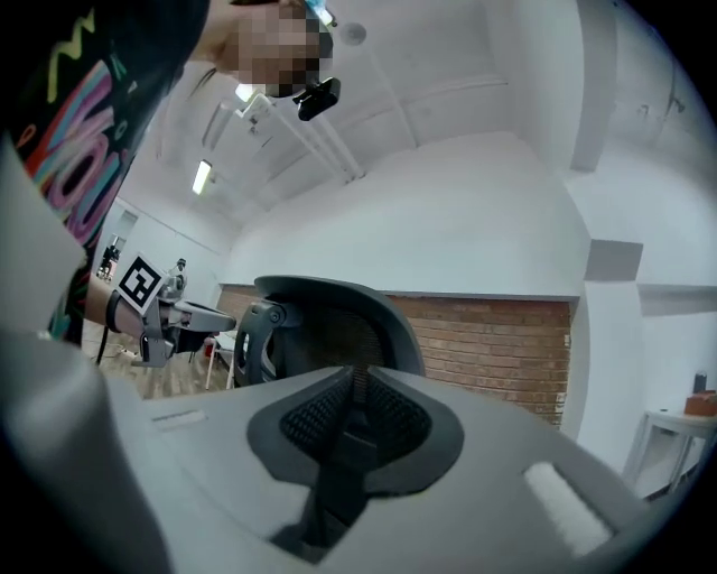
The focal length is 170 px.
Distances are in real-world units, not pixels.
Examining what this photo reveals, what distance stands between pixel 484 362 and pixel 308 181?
272.8 centimetres

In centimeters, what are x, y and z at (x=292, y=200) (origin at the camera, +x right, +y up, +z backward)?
(-108.8, 138.3, -247.6)

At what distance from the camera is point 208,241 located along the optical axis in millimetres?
3069

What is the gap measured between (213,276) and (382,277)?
13.746 ft

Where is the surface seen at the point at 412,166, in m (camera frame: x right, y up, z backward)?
(0.486, 1.095, -1.337)

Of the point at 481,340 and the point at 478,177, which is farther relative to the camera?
the point at 478,177

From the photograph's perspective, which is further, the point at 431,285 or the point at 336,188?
the point at 336,188

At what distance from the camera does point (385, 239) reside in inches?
48.29

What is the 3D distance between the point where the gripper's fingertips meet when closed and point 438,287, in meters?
0.93

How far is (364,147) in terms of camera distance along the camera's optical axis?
1.56 metres

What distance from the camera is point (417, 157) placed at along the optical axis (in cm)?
134.8

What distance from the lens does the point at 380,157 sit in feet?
5.40

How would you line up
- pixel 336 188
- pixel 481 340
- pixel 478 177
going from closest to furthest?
pixel 481 340 → pixel 478 177 → pixel 336 188

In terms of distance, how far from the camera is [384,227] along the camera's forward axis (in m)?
1.27

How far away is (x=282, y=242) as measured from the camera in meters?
2.10

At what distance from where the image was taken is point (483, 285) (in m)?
0.78

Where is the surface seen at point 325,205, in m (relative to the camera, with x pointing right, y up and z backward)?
(-0.404, 0.929, -1.849)

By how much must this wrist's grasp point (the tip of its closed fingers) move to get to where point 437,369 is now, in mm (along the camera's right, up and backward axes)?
(440, -418, -738)

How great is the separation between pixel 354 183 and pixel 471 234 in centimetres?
136.8

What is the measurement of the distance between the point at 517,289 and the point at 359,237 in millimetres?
1149

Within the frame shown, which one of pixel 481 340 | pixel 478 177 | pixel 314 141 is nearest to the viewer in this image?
pixel 481 340

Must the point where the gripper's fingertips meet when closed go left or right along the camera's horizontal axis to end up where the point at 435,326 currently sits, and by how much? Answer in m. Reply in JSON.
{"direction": "right", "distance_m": 0.451}

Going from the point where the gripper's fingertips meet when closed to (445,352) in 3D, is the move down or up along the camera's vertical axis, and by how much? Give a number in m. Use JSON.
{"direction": "down", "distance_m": 0.325}

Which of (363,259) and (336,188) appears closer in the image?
(363,259)

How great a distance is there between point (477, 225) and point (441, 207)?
0.29 meters

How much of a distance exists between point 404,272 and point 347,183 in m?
1.37

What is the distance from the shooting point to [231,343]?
1168 mm
